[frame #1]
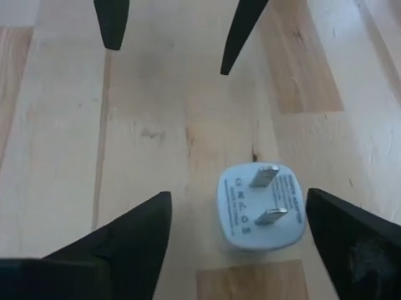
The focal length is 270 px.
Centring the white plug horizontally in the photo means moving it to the left.
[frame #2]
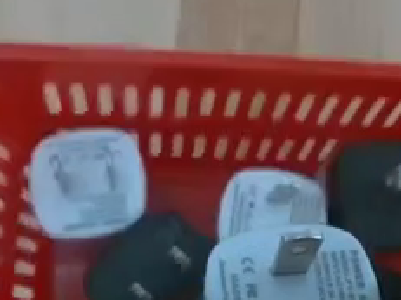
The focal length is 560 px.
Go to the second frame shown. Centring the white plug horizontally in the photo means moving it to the right.
